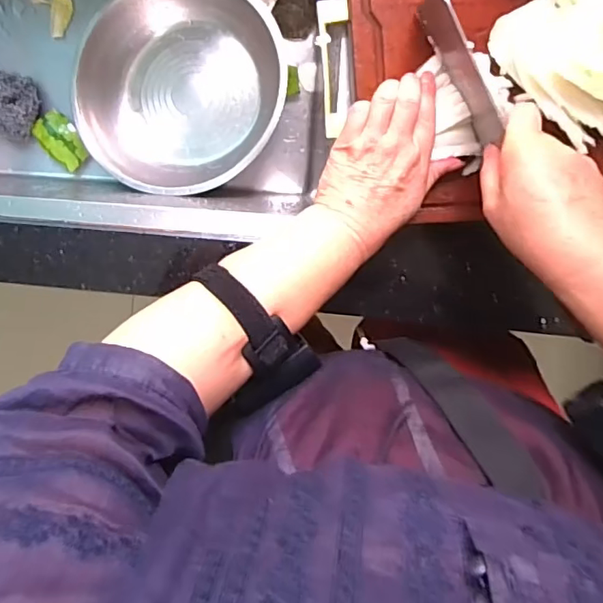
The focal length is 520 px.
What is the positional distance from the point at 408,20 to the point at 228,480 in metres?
0.380

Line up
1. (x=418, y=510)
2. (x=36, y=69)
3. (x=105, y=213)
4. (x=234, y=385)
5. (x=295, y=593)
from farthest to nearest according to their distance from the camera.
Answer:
(x=36, y=69), (x=105, y=213), (x=234, y=385), (x=418, y=510), (x=295, y=593)

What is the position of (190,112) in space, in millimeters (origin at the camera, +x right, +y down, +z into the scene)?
(-150, -254, 656)

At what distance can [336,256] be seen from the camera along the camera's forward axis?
0.400 meters

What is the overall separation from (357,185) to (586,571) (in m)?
0.264

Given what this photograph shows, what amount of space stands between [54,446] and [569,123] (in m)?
0.434

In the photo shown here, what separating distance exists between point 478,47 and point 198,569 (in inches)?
16.53

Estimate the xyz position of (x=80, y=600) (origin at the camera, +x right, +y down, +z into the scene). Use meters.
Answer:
(-0.089, 0.113, 0.225)

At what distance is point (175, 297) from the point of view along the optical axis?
0.356 meters

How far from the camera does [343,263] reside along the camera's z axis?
408mm

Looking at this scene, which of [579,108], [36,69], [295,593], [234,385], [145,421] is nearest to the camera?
[295,593]

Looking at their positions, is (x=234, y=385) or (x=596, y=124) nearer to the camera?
(x=234, y=385)

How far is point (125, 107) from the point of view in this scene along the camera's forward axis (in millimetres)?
640

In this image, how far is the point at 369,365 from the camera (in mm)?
412

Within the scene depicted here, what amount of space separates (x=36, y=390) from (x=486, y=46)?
0.419 m

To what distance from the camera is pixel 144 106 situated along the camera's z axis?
2.154ft

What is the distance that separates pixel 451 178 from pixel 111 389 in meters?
0.332

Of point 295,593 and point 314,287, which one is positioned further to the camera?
point 314,287

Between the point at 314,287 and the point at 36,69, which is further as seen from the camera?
the point at 36,69

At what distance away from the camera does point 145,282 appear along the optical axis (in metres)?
0.500

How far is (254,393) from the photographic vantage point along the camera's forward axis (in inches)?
16.11

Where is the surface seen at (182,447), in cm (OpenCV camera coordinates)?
(-6.9, 7.8, 31.1)

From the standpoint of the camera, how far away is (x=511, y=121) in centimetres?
38.0
